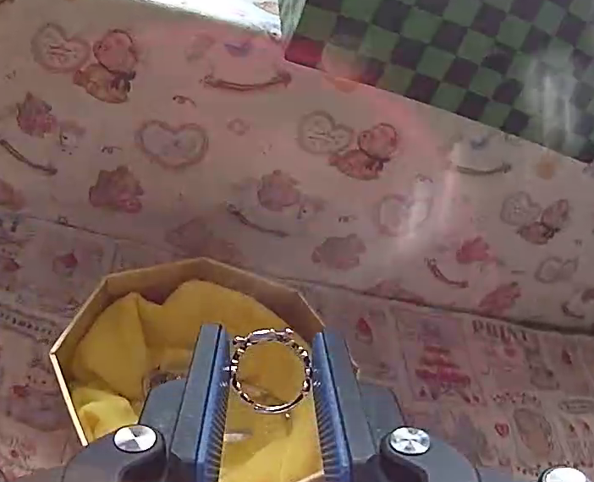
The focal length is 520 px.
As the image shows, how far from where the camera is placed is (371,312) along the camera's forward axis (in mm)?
323

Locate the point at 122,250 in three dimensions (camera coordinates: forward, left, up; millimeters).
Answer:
(287, 100, -6)

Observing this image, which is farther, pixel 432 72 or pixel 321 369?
pixel 432 72

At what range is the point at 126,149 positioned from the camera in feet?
0.82

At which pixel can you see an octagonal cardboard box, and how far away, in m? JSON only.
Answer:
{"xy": [99, 311], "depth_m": 0.218}

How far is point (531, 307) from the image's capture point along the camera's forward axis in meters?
0.36

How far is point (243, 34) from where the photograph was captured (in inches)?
8.49

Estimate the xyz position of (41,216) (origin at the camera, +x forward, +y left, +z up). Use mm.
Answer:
(273, 146, 12)

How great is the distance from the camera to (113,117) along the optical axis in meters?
0.23

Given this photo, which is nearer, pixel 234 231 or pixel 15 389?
pixel 15 389

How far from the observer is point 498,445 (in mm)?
269

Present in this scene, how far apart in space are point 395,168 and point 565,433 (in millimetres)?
205

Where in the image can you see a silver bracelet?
(271, 372)

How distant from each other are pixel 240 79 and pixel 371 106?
0.209ft

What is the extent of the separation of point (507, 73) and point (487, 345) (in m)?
0.20

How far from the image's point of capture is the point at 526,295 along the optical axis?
0.35m

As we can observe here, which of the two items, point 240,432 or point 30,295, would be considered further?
point 30,295

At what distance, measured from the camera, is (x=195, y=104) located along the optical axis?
234mm

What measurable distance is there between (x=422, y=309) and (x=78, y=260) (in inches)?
8.67
